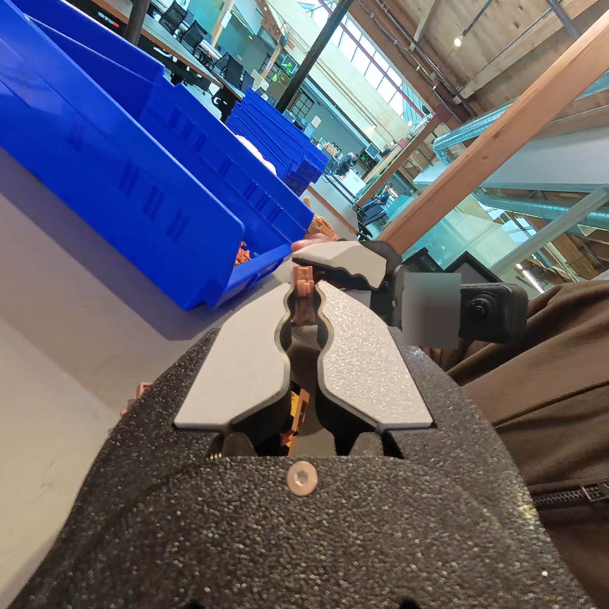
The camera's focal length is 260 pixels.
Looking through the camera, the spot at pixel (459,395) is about 7.0 centimetres away.
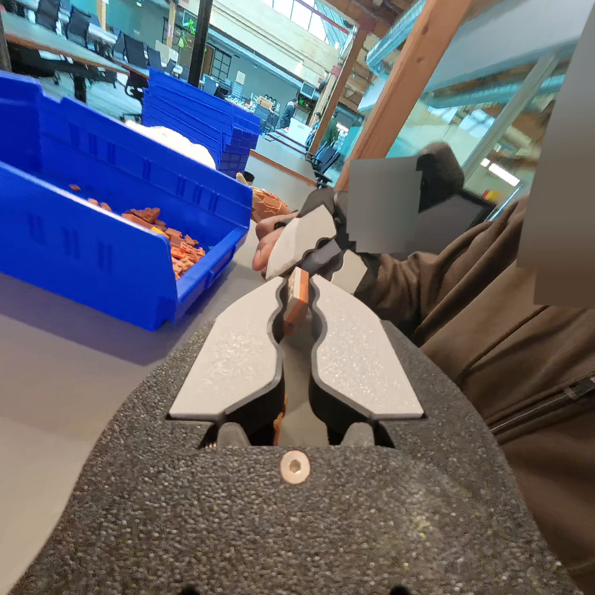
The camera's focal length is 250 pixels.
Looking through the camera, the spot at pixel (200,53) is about 116.4 centimetres away.
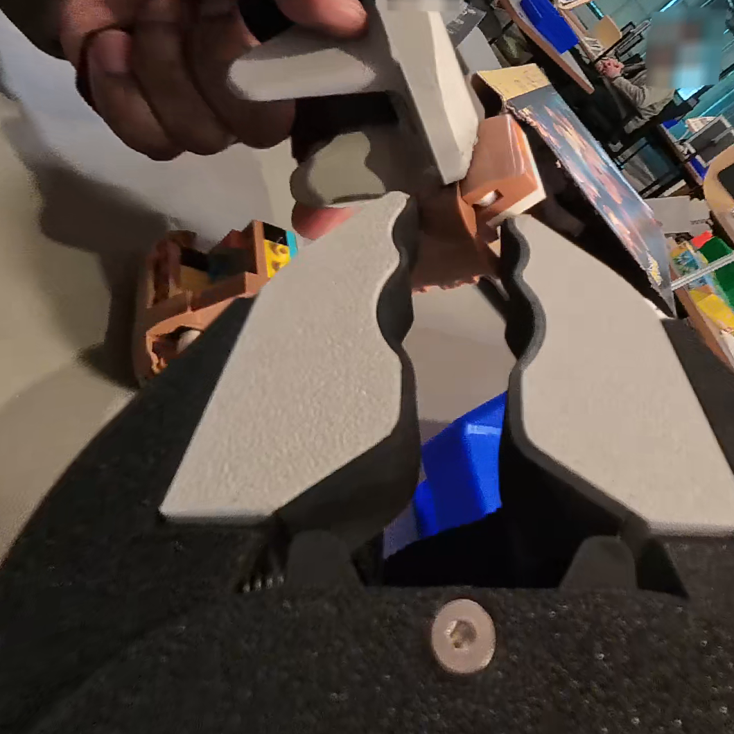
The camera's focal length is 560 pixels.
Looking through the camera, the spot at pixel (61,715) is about 5.6 centimetres away.
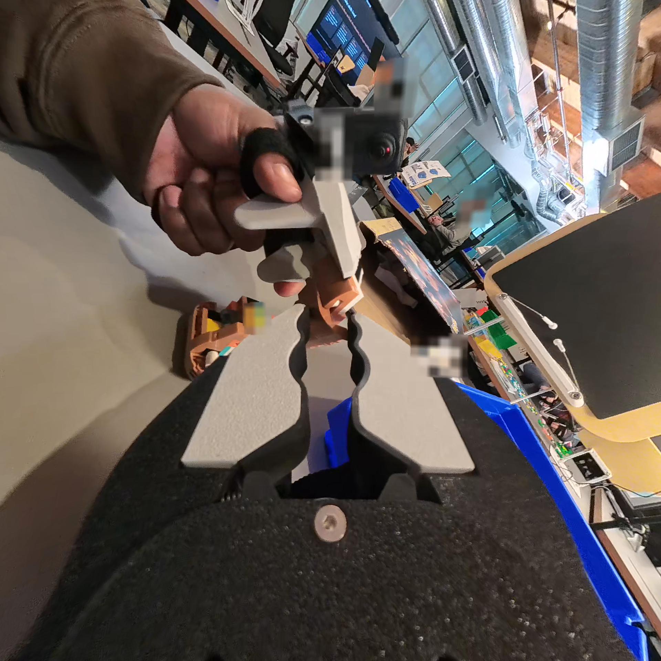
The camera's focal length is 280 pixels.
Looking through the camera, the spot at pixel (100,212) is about 20.8 centimetres away.
